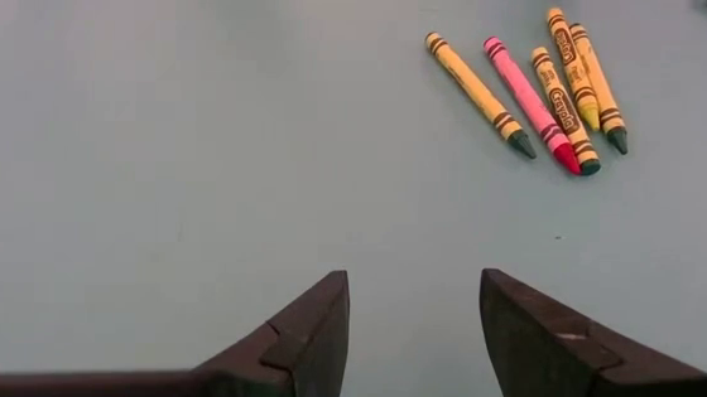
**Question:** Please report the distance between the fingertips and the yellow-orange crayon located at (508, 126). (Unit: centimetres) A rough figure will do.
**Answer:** 11 cm

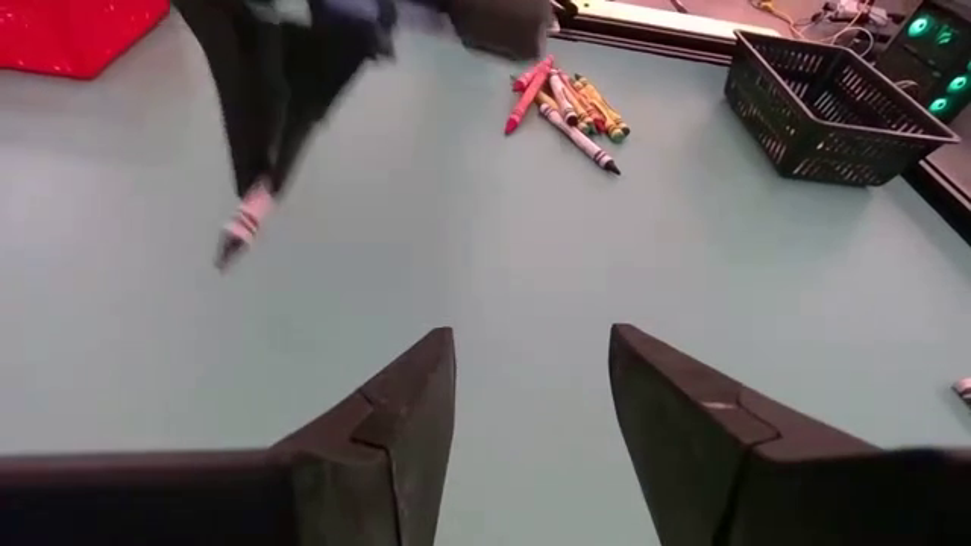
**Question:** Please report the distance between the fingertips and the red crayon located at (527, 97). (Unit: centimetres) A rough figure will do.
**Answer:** 31 cm

